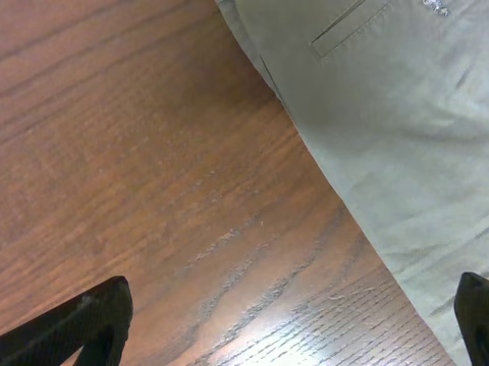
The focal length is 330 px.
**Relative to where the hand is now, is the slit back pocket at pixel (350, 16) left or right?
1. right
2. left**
1

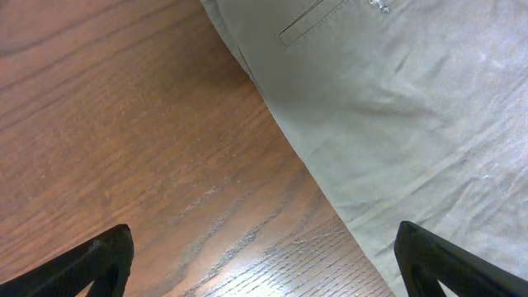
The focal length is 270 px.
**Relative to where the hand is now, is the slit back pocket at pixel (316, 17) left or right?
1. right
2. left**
1

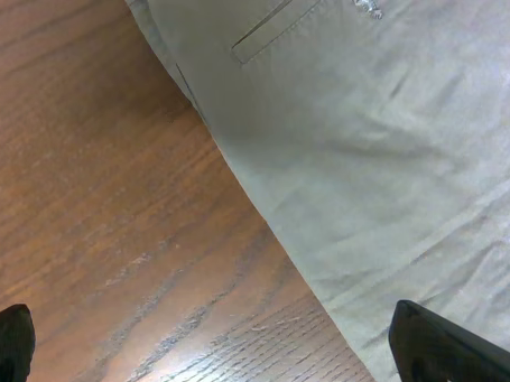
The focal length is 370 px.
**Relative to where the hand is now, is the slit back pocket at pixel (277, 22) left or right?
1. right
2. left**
1

